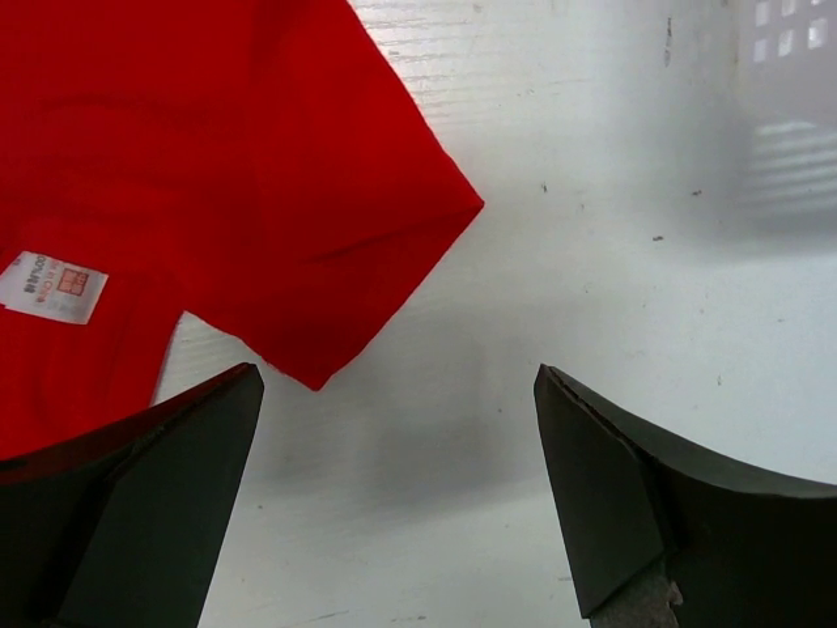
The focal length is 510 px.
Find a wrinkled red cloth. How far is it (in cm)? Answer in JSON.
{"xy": [228, 156], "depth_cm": 15.9}
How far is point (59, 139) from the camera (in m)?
0.151
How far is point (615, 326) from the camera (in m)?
0.205
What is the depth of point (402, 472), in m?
0.208
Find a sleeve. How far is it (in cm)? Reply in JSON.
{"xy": [361, 199], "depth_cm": 17.1}
